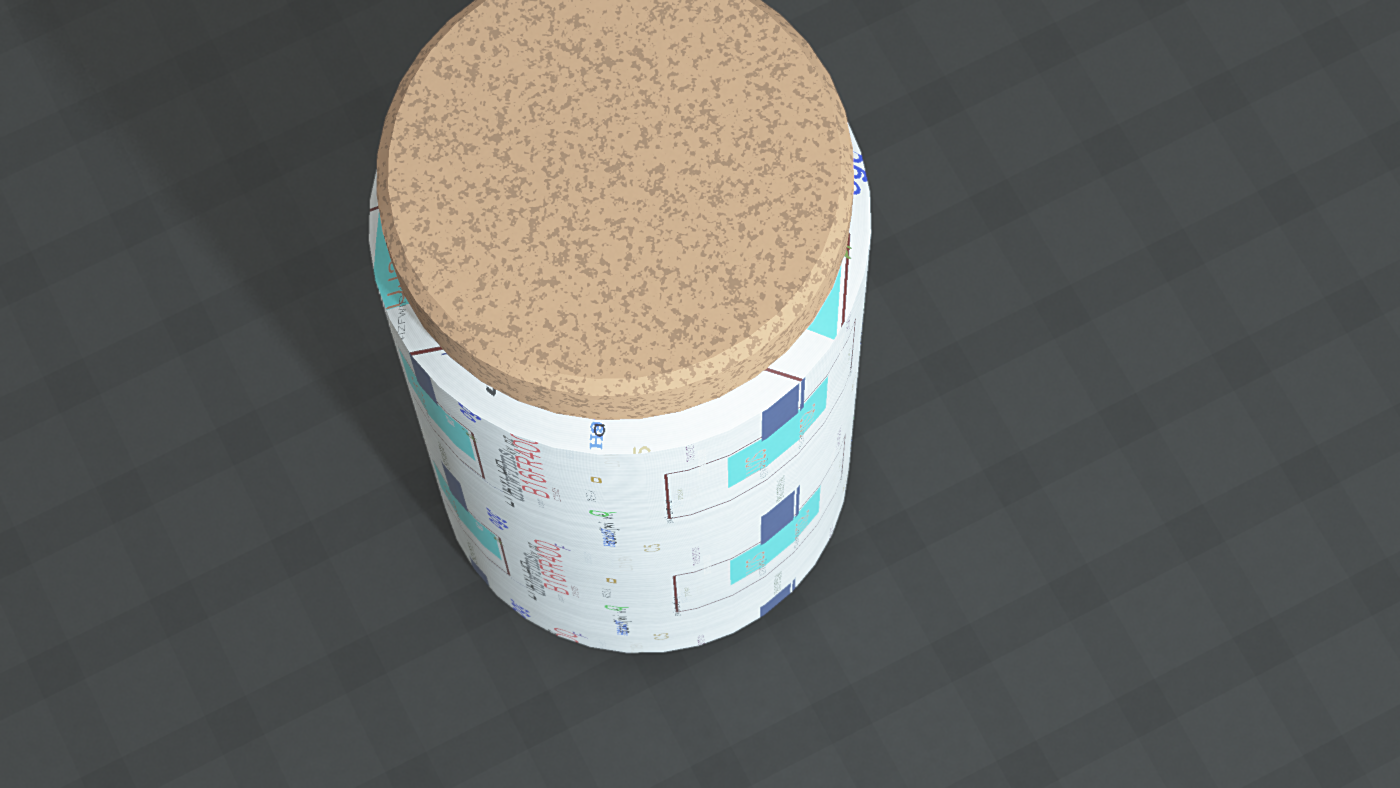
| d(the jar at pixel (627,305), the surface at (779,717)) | 15 cm |
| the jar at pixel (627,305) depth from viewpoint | 47 cm |
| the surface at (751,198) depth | 48 cm |
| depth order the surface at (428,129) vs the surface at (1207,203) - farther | the surface at (1207,203) |
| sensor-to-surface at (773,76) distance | 48 cm |
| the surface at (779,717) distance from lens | 60 cm |
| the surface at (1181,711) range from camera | 60 cm |
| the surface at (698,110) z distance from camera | 48 cm |
